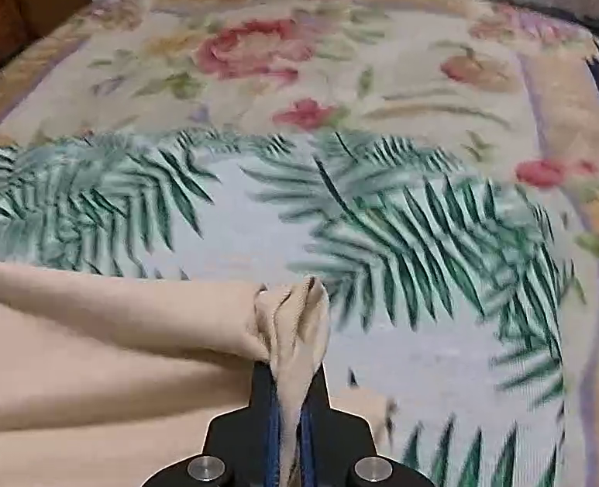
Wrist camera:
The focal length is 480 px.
Q: How far off is the palm-leaf cover near 368,221 from whoever took this picture (inches)?
A: 7.7 inches.
Q: Distance of point 456,457 from the lens (inches)?
A: 5.1 inches.
Q: Is the floral quilt near 290,57 further away from the camera than point 197,11?
A: No.
Q: What's the camera's distance to point 347,198 (inches)?
A: 8.1 inches.
